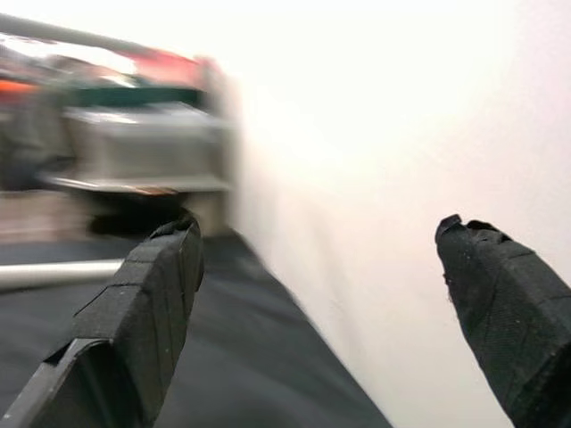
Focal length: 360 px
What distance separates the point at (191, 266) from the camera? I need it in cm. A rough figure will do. 9 centimetres
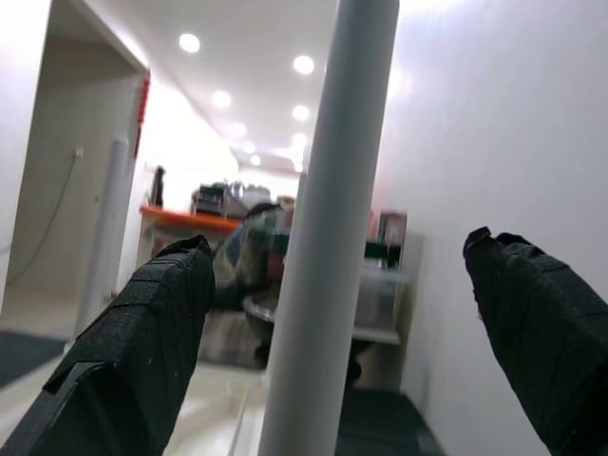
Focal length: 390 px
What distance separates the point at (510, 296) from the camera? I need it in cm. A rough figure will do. 8 centimetres
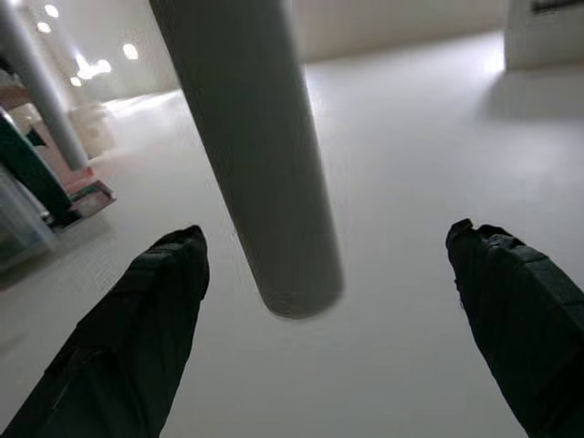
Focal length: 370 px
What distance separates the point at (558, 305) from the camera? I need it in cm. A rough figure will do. 6 centimetres
